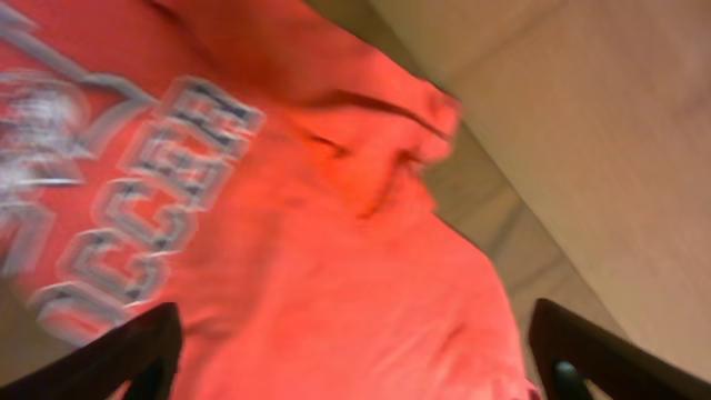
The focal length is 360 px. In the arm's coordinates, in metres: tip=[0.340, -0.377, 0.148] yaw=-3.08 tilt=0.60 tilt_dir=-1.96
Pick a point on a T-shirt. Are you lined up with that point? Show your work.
T-shirt: pixel (332, 222)
Going straight down, the gripper lands at: (285, 272)
Error right in the image ≈ 0.031 m
Error up in the image ≈ 0.035 m
Image right, in the arm's axes = (cos(yaw), sin(yaw)) = (cos(-3.08), sin(-3.08)) = (-0.998, -0.062)
Image up, in the arm's axes = (-sin(yaw), cos(yaw)) = (0.062, -0.998)
Move = error right · image right + error up · image up = 0.031 · (-0.998, -0.062) + 0.035 · (0.062, -0.998) = (-0.029, -0.037) m
Goal = tip + move = (0.340, -0.377) + (-0.029, -0.037) = (0.311, -0.414) m
Length of the move = √((-0.029)² + (-0.037)²) = 0.047 m
Lined up (within 0.02 m)? 0.047 ≥ 0.02, so no
